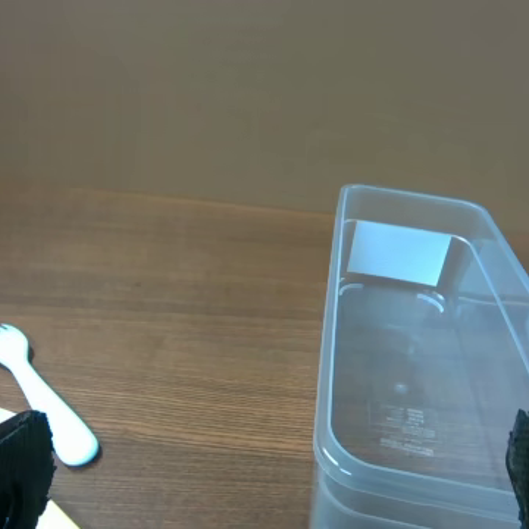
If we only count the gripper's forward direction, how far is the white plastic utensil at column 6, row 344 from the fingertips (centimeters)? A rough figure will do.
Still 21 cm.
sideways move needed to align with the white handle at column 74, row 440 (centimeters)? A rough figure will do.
About 12 cm to the left, I think.
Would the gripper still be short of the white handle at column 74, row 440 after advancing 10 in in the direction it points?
no
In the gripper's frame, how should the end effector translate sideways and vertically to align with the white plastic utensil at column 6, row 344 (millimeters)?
Go 202 mm to the left and 132 mm down.
